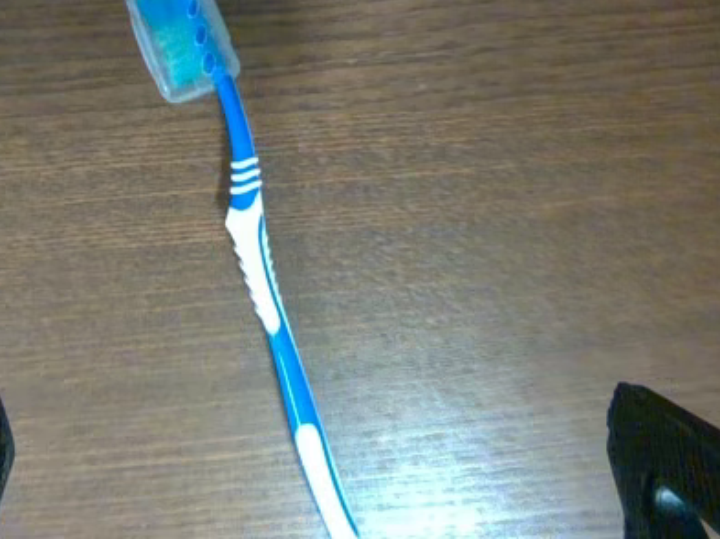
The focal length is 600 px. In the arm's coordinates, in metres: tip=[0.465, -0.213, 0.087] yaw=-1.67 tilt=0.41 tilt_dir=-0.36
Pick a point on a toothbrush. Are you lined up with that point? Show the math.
Toothbrush: at (182, 35)
Where the gripper would land: (263, 317)
Gap right in the image ≈ -0.024 m
Gap up in the image ≈ 0.080 m
Image right, in the arm's axes = (cos(yaw), sin(yaw)) = (cos(-1.67), sin(-1.67)) = (-0.099, -0.995)
Image up, in the arm's axes = (-sin(yaw), cos(yaw)) = (0.995, -0.099)
Move = gap right · image right + gap up · image up = -0.024 · (-0.099, -0.995) + 0.080 · (0.995, -0.099) = (0.082, 0.016) m
New position = tip + move = (0.465, -0.213) + (0.082, 0.016) = (0.547, -0.197) m
Length of the move = √(0.082² + 0.016²) = 0.084 m
Lined up (within 0.02 m)? 0.084 ≥ 0.02, so no
